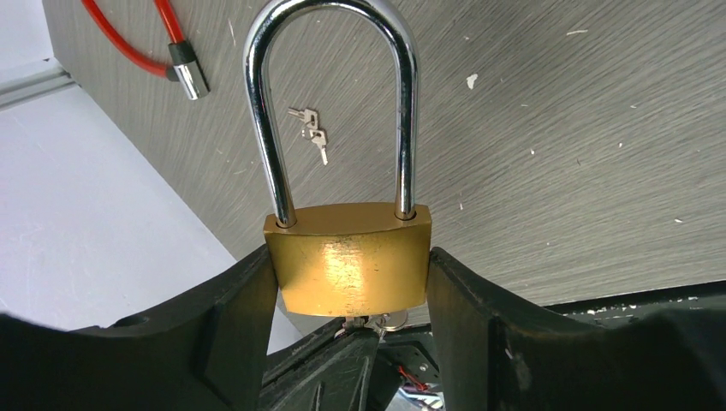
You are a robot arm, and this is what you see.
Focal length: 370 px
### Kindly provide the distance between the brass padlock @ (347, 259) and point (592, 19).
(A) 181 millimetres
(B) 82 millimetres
A

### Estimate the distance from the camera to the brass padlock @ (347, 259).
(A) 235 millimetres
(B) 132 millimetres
B

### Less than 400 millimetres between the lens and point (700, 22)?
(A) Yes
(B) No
A

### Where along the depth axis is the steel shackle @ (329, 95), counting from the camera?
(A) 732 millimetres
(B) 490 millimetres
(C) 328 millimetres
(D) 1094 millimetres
C

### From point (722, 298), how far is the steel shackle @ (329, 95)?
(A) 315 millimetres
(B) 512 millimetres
A

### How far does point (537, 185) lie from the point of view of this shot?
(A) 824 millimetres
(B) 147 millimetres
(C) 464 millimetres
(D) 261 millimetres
D

